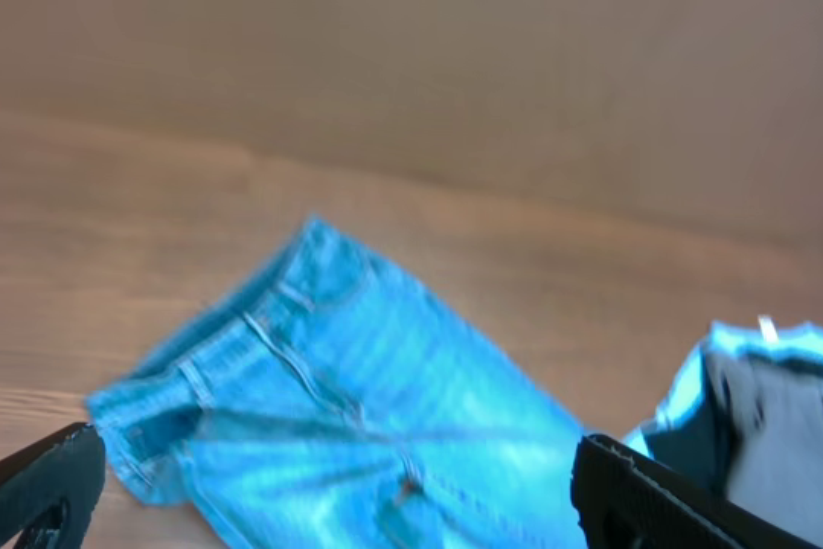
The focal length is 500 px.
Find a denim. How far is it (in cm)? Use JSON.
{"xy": [328, 414], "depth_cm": 55.0}
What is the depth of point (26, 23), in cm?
55.7
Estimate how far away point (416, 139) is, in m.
0.701
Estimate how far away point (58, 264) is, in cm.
58.3
